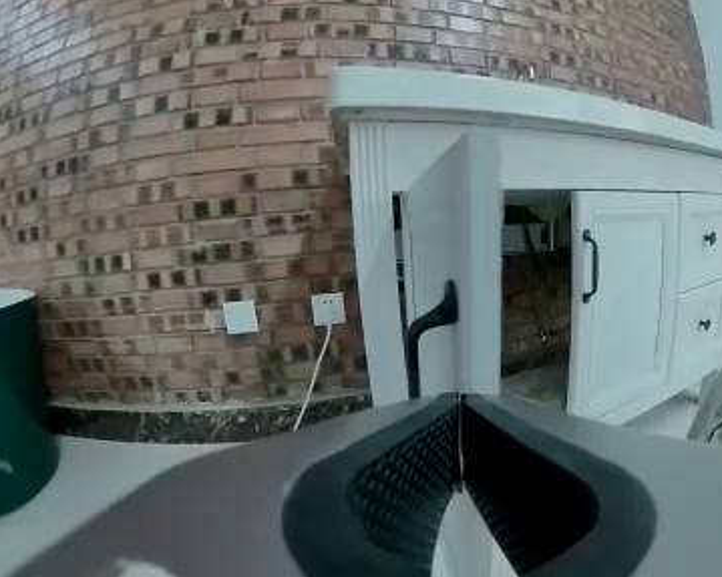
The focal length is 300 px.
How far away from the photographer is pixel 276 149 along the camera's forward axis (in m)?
0.79

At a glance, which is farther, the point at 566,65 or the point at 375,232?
the point at 566,65

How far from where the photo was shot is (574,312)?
42.0cm

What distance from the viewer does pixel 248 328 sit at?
892mm

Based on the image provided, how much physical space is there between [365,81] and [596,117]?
13.20 inches

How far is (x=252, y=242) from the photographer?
33.06 inches

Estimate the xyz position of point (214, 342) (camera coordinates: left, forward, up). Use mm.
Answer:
(425, 897, -158)

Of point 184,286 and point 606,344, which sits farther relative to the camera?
point 184,286

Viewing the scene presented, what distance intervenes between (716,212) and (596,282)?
45.6 cm

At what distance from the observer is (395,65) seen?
0.73 meters

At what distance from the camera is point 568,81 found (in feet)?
2.42

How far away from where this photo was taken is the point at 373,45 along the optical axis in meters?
0.72

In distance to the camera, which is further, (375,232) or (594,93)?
(594,93)

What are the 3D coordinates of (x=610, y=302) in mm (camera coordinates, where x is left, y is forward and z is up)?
(-428, 415, -37)

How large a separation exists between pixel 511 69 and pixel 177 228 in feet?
3.61

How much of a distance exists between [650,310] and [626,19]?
4.392 feet

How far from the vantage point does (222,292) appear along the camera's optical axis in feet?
2.85

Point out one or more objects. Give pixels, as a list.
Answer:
- door [437, 268]
